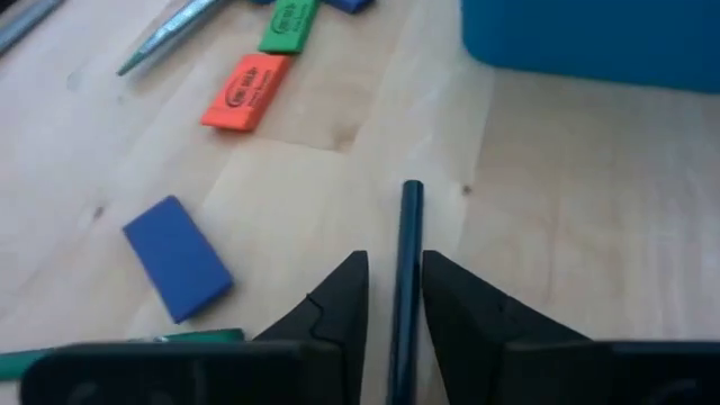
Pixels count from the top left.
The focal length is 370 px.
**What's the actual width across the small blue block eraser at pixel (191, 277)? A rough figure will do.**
Approximately 22 mm.

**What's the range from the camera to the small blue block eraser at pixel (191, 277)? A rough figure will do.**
Somewhere near 121 mm.

